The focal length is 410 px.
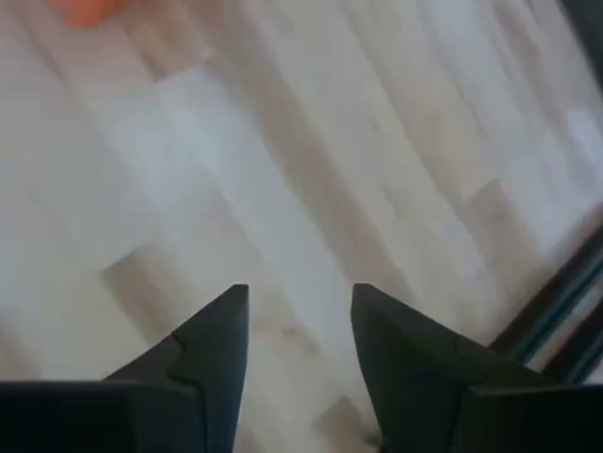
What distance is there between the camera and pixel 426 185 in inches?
13.08

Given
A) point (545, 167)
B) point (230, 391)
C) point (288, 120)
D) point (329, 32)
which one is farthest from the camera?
point (545, 167)

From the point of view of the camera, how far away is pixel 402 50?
0.33m

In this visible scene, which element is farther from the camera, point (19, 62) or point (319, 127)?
point (319, 127)

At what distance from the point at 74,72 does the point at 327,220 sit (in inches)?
7.25

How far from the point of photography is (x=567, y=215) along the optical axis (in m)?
0.40

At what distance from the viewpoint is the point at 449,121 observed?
348 millimetres

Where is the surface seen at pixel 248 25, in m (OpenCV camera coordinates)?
(-0.037, -0.137, 0.276)

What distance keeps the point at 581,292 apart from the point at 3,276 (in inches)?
17.41

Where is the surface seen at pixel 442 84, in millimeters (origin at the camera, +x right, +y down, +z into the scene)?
(116, -117, 349)

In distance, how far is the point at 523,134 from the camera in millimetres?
386

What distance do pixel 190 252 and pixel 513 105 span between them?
317 millimetres

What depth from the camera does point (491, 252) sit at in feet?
1.17

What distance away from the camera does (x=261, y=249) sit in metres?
0.27

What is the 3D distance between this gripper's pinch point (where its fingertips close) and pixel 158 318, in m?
0.16

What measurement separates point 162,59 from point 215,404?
0.24 meters

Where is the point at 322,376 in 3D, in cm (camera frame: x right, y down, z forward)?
(1.4, 10.2, 27.9)

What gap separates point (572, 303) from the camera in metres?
0.37

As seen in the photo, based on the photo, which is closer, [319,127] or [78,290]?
[78,290]

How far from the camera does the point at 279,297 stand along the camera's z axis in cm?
27.0

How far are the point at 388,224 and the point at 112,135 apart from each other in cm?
20.2

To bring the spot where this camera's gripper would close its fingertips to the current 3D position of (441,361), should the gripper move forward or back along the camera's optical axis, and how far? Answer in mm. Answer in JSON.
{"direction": "back", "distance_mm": 42}

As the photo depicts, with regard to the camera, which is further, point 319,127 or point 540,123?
point 540,123

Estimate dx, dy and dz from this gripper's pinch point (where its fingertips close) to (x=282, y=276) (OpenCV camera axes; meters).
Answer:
(-0.014, 0.014, 0.162)

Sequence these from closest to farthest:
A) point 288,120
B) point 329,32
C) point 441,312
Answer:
point 288,120, point 329,32, point 441,312

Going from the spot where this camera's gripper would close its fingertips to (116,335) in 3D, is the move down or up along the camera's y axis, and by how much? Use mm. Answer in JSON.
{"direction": "down", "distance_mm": 43}

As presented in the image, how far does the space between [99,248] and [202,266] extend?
6.1 centimetres
